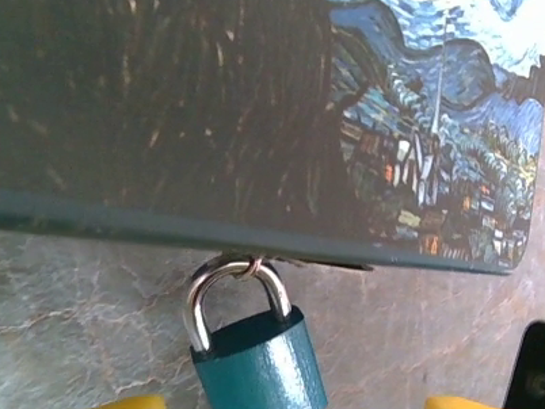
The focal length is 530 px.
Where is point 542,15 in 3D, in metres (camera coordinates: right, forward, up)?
(0.072, 0.141, 0.050)

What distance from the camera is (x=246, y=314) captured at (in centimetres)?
17.2

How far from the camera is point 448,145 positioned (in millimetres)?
100

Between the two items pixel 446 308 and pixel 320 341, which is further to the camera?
pixel 446 308

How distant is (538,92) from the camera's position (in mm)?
143

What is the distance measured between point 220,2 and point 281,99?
13 mm

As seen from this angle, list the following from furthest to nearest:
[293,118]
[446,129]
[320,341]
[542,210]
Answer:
[542,210]
[320,341]
[446,129]
[293,118]

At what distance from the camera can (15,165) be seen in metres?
0.04

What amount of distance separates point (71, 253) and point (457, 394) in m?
0.28

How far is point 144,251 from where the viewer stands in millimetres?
140

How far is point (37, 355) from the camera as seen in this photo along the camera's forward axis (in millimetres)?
120

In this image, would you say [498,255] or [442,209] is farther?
[498,255]

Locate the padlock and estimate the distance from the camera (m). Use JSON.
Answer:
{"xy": [260, 375], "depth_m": 0.109}

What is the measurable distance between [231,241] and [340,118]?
0.03m

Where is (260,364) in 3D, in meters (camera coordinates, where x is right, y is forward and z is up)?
(-0.002, 0.109, -0.033)

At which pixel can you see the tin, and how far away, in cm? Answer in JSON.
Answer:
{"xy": [269, 75], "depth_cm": 6.1}

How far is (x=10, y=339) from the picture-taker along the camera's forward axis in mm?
115

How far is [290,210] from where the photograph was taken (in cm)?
6.6

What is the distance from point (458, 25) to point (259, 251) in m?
0.07
